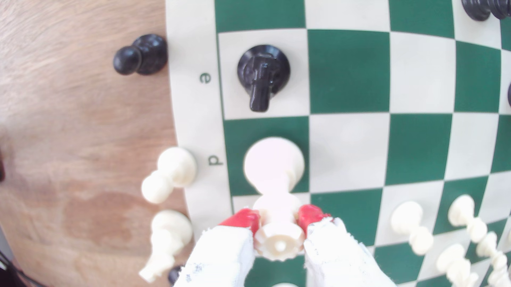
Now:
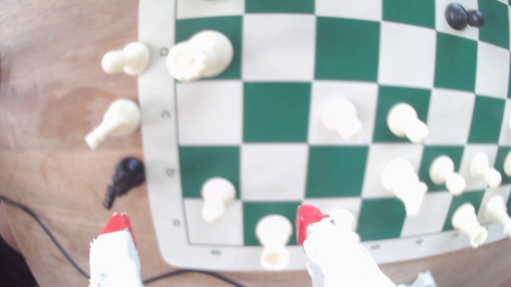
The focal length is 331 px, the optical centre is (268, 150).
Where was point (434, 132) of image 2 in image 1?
[486, 212]
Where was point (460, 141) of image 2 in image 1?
[504, 215]
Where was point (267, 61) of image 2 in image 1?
[337, 171]
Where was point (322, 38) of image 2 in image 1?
[396, 142]
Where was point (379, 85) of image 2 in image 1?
[445, 181]
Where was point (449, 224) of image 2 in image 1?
[485, 282]
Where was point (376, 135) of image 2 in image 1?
[437, 227]
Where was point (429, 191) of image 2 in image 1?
[473, 262]
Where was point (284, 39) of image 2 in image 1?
[357, 145]
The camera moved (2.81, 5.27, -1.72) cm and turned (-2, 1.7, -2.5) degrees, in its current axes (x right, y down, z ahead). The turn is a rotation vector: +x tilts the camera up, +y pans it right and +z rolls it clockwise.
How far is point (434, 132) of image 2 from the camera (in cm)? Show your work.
Same point in image 1: (486, 212)
Lens distortion: too large to triangulate
Depth by eye ~ 18.4 cm
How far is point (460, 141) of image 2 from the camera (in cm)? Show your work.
Same point in image 1: (504, 215)
Lens distortion: too large to triangulate
Depth by eye ~ 18.7 cm
